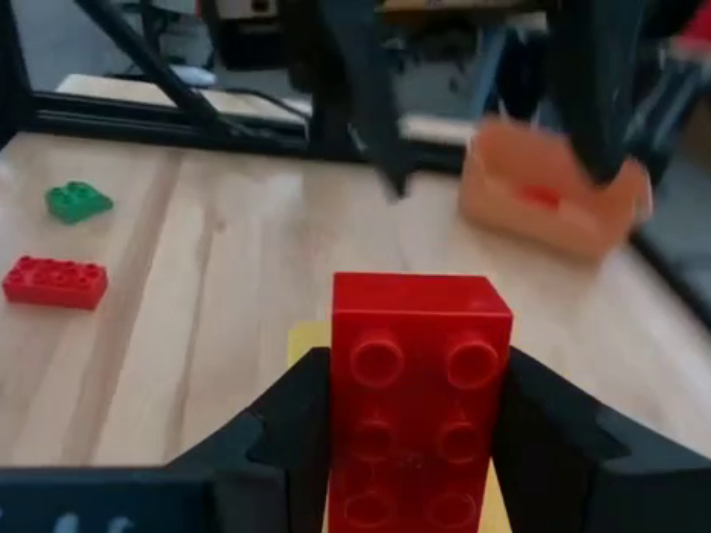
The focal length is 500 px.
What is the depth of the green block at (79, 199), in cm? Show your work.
Physical size ≈ 4.5 cm
Endpoints: (50, 211), (100, 192)
Apparent size = √((100 − 50)² + (211 − 192)²) = 53 px
Depth = focal length × physical size ÷ apparent size = 500 × 4.5 ÷ 53 = 42.5 cm
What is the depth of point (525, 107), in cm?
302.6
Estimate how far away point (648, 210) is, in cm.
53.1
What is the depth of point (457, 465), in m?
0.092
